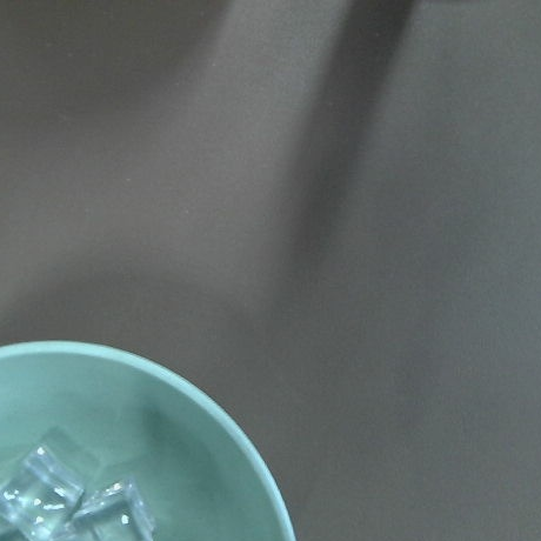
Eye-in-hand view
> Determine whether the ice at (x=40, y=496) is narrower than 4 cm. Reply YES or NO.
YES
